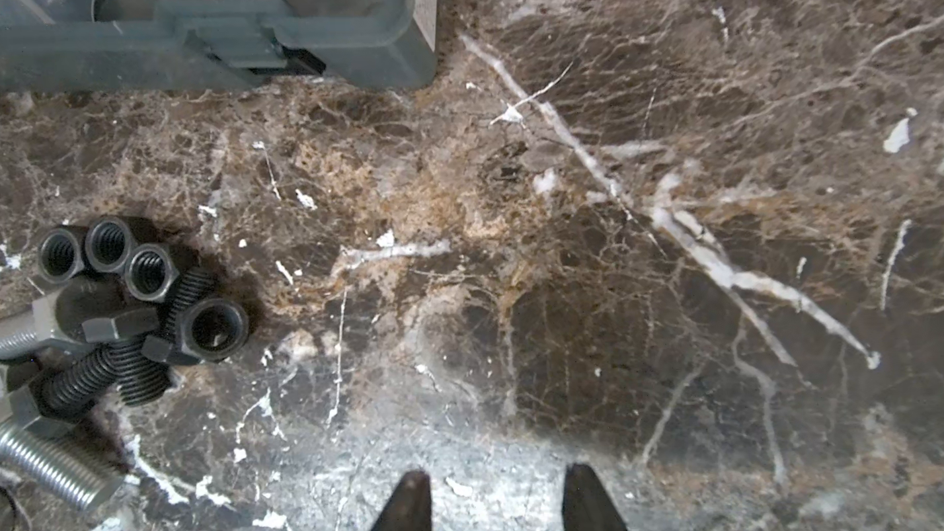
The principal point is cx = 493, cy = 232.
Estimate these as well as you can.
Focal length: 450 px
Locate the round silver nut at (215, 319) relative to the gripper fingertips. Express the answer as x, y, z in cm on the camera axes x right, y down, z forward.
(-10.2, -2.2, 6.8)
